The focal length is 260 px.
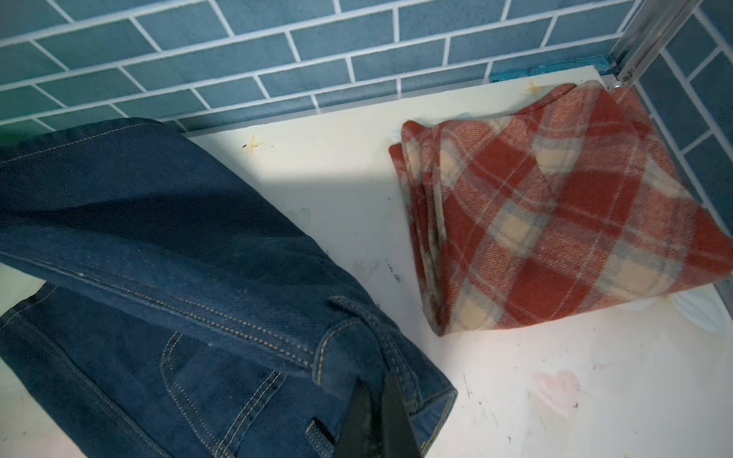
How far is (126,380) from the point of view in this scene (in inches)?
9.98

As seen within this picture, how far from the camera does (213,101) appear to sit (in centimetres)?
37.3

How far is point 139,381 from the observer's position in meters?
0.25

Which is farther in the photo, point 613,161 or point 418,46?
point 418,46

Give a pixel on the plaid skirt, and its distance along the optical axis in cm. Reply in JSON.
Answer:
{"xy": [556, 221], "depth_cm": 22.4}

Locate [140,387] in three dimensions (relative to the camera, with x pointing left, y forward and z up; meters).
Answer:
(0.226, 0.250, -0.135)

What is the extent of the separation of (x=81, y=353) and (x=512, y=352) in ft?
1.40

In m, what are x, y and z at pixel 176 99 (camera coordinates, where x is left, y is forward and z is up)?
(0.277, 0.365, 0.185)

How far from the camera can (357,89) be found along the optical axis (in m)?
0.37

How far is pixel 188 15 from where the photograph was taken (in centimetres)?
27.9

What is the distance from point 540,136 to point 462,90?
0.13 meters

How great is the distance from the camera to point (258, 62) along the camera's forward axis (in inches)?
12.88

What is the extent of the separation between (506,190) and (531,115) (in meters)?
0.09

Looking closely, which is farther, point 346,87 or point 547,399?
point 346,87

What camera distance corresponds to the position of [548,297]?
0.705 ft

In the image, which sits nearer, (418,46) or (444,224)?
(444,224)

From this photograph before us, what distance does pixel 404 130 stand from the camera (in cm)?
29.6
